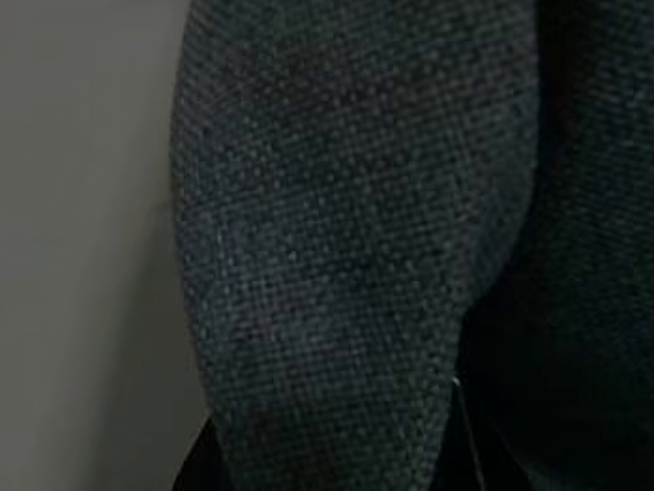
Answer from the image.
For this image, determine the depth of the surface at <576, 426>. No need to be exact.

8 centimeters

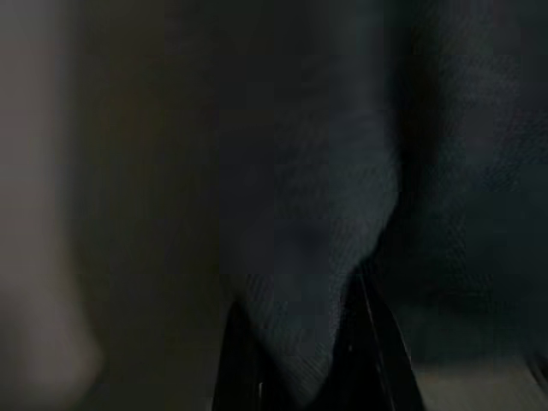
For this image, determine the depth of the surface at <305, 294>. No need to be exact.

7 centimeters

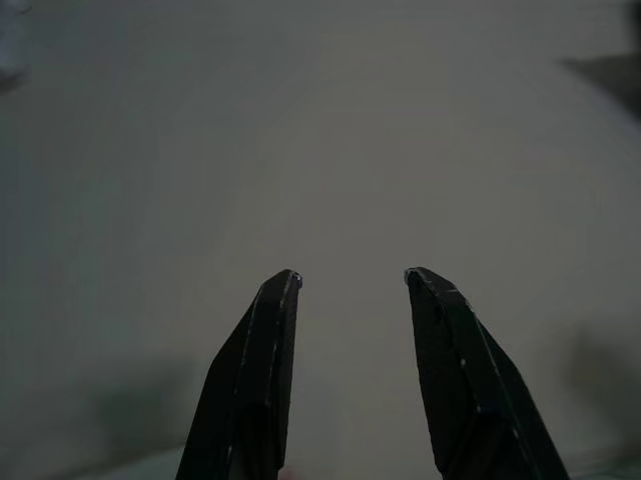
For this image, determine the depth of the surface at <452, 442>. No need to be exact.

7 centimeters

